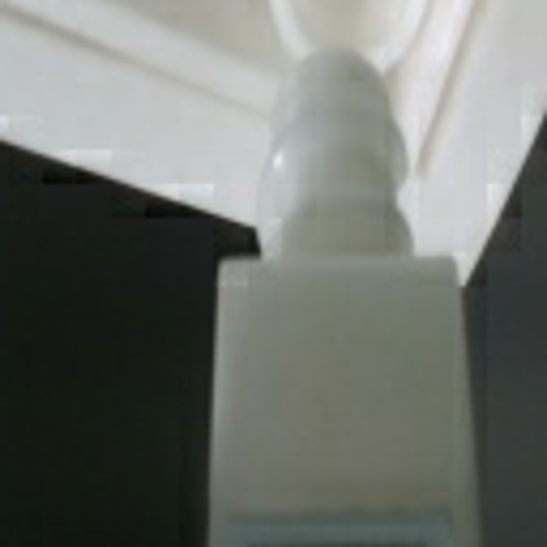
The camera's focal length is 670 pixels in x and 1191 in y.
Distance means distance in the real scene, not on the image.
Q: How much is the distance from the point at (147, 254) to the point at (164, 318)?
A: Close to 18 mm.
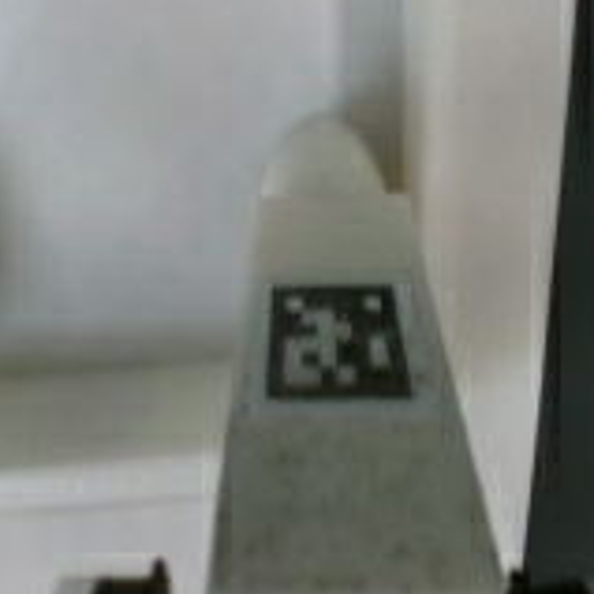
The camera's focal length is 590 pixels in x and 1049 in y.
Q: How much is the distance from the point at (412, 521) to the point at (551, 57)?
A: Close to 69 mm.
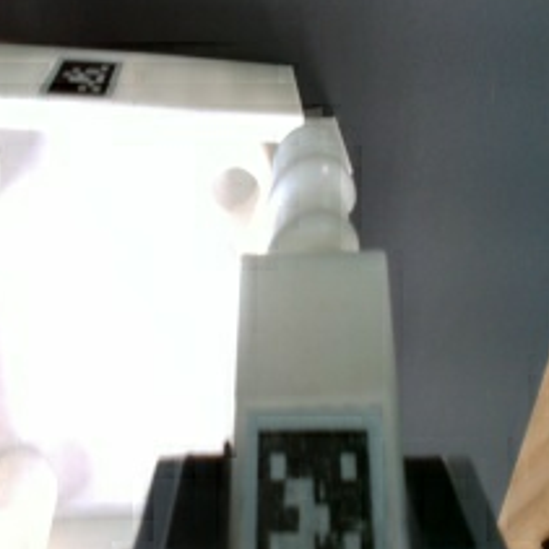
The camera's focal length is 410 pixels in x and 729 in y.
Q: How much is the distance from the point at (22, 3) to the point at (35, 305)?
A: Close to 79 mm.
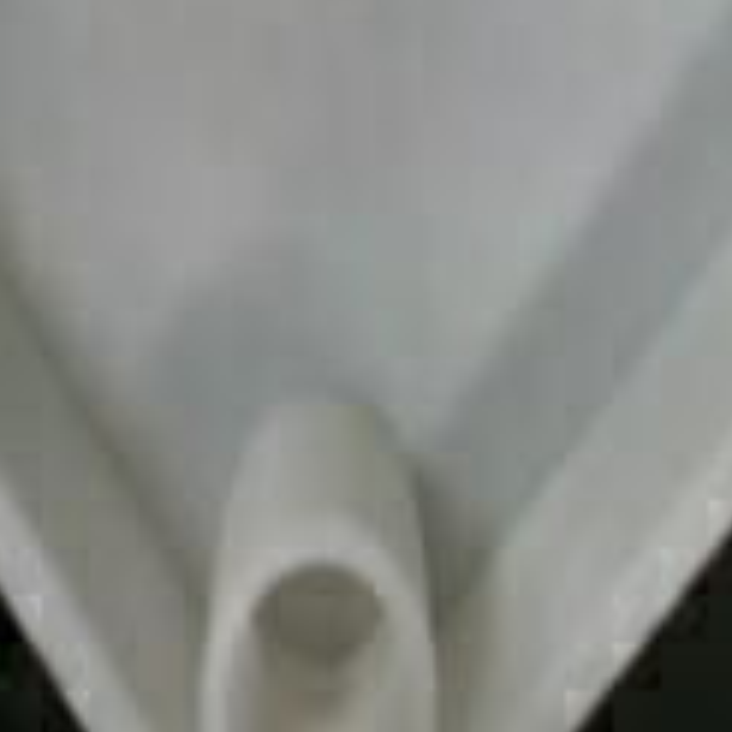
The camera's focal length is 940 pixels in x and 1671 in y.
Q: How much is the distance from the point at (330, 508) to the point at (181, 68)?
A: Close to 42 mm.
